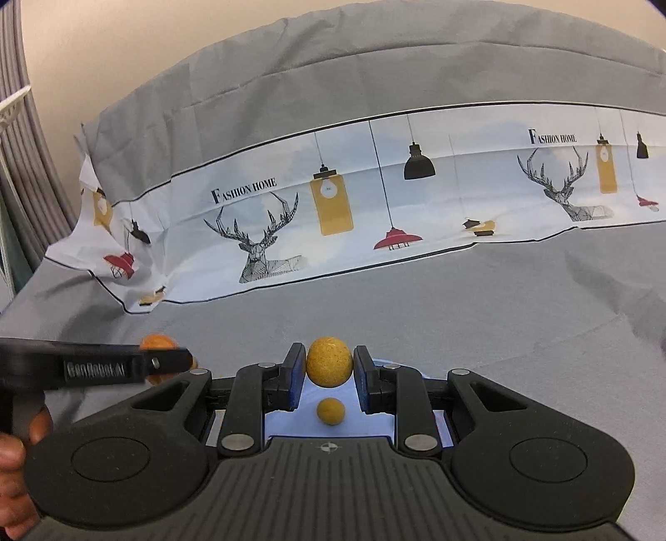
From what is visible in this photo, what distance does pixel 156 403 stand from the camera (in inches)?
2.84

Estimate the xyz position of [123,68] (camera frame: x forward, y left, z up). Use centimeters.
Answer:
(53.5, 54.1, 55.1)

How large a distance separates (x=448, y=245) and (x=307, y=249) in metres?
0.24

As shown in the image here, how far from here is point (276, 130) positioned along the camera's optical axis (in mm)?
512

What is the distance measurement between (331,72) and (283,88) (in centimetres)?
9.0

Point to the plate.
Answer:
(375,423)

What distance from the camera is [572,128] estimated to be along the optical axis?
43.6 cm

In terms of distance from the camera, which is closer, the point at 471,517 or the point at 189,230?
the point at 471,517

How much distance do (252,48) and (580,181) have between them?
70.4 centimetres

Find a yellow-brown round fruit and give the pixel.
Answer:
[329,362]

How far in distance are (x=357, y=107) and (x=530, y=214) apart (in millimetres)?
367

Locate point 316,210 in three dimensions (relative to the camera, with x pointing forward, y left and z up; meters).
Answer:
(0.570, 0.024, 0.127)

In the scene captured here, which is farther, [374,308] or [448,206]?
[448,206]

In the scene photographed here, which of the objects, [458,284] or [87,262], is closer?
[458,284]

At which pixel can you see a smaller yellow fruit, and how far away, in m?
[330,411], 0.271 m

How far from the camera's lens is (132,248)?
1.757ft

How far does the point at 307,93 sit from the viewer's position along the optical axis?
48.1cm

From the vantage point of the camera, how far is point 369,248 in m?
0.51

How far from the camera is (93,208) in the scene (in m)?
0.47

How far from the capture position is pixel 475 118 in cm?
46.6
